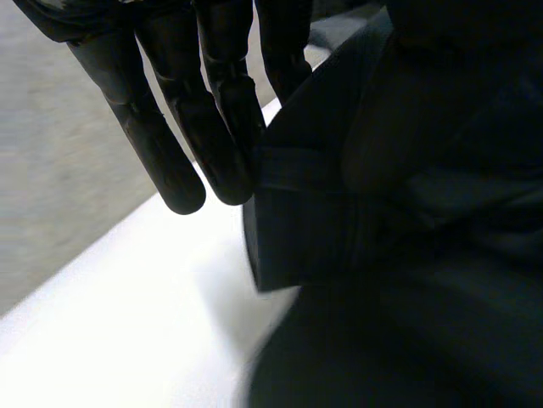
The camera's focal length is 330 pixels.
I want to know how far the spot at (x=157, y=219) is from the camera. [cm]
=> 46.9 cm
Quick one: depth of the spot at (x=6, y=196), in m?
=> 0.450 m
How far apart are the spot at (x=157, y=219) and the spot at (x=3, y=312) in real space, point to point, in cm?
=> 26.0 cm
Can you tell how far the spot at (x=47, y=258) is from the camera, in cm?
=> 48.8 cm
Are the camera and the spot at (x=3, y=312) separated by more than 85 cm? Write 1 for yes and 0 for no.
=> 0
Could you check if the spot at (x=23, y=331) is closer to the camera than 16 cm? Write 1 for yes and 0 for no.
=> 0
